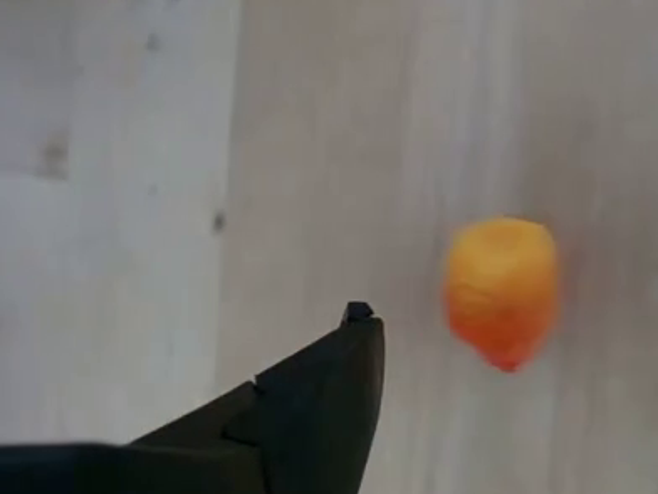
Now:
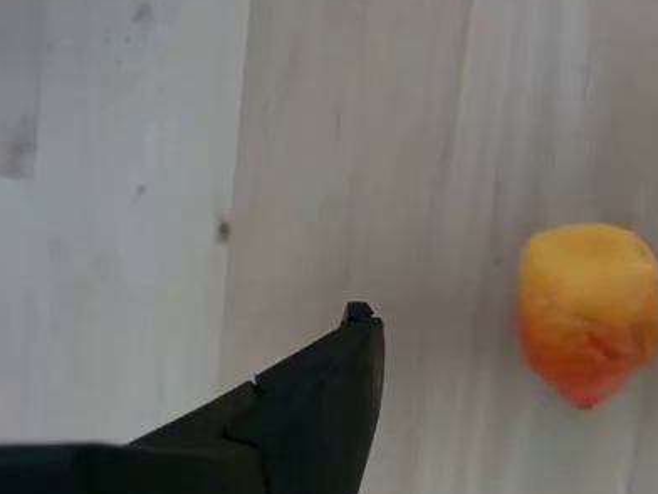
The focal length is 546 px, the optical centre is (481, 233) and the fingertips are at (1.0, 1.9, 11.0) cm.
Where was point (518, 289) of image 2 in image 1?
[448, 271]
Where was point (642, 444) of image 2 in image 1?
[560, 402]
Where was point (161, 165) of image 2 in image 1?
[167, 168]
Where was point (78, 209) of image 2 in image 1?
[101, 204]
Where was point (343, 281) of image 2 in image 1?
[316, 267]
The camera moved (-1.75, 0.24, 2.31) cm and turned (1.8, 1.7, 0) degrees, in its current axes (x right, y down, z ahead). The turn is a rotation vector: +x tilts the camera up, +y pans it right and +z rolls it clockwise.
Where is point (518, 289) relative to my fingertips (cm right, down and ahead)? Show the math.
Same point in image 1: (448, 271)
Lens distortion: small
Corrected for the turn = (448, 271) rotated by (-1.8, -1.7, 0) degrees = (432, 288)
Shift in x = 432 - 518 = -86 px
Pixels from centre = 432 - 481 = -49 px
Depth = (focal length · move right - pixels from centre · move ahead) / shift = (546 · (-1.75) - (-49) · 2.31) / (-86) = (-955.5 - (-113.19)) / (-86) = -842.31 / (-86) = 9.8 cm
Right of the camera = (x - centre x) · depth / focal length = (518 - 481) · 9.8 / 546 = 0.7 cm
Down from the camera = (y - centre y) · depth / focal length = (289 - 233) · 9.8 / 546 = 1.0 cm
Offset = (right, down, depth) - fingertips = (0.7, 1.0, 9.8) - (1.0, 1.9, 11.0) = (-0.3, -0.9, -1.2) cm
Between the fingers? maybe
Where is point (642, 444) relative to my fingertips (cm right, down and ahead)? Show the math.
Same point in image 1: (560, 402)
Lens distortion: small
Corrected for the turn = (560, 402) rotated by (-1.8, -1.7, 0) degrees = (544, 420)
Shift in x = 544 - 642 = -98 px
Pixels from centre = 544 - 481 = 63 px
Depth = (focal length · move right - pixels from centre · move ahead) / shift = (546 · (-1.75) - 63 · 2.31) / (-98) = (-955.5 - 145.53) / (-98) = -1101.03 / (-98) = 11.2 cm
Right of the camera = (x - centre x) · depth / focal length = (642 - 481) · 11.2 / 546 = 3.3 cm
Down from the camera = (y - centre y) · depth / focal length = (444 - 233) · 11.2 / 546 = 4.3 cm
Offset = (right, down, depth) - fingertips = (3.3, 4.3, 11.2) - (1.0, 1.9, 11.0) = (2.3, 2.4, 0.2) cm
Between the fingers? no
